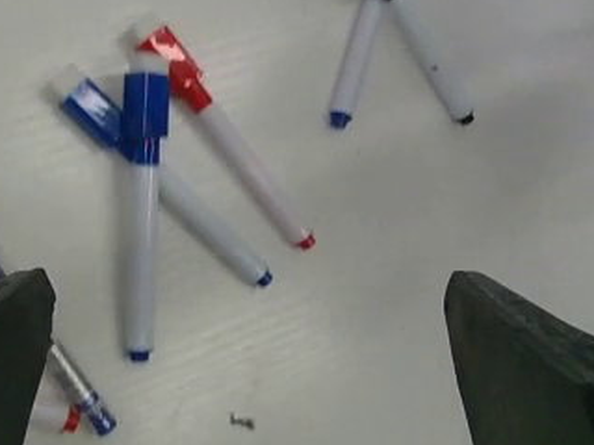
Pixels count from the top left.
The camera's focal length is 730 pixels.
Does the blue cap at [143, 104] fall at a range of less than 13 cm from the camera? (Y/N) N
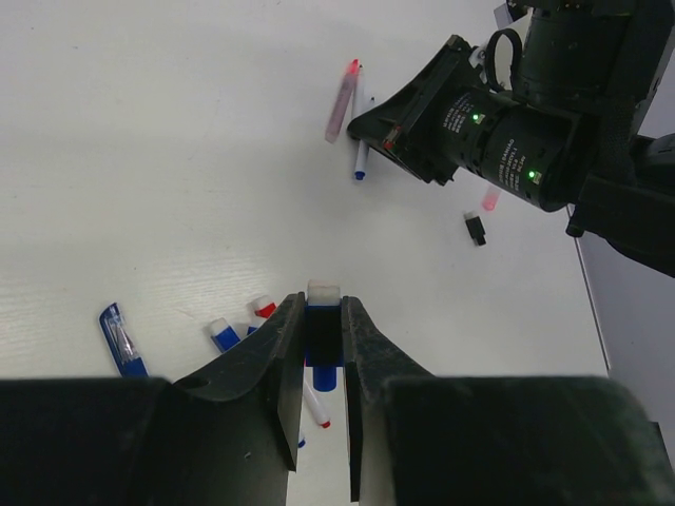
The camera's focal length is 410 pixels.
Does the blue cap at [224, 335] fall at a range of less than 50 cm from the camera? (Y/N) Y
